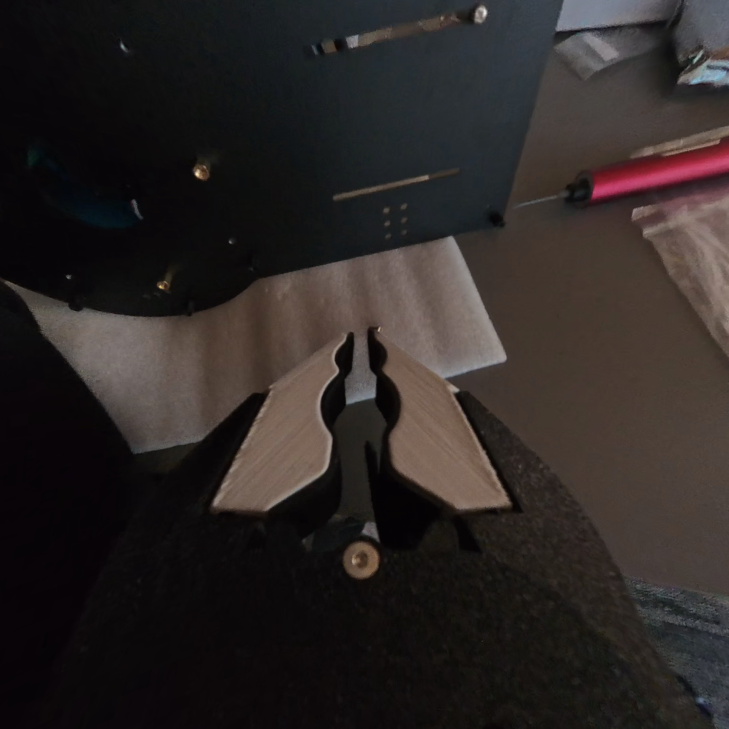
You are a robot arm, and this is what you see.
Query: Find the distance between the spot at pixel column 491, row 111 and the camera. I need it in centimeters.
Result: About 14.0 cm
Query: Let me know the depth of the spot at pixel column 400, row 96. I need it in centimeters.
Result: About 13.0 cm
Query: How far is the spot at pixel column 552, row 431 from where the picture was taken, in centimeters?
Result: About 14.6 cm
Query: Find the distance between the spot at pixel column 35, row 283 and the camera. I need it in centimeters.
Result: About 16.5 cm
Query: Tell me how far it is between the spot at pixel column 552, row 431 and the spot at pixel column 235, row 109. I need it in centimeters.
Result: About 19.7 cm
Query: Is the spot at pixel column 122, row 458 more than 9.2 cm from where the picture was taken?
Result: Yes
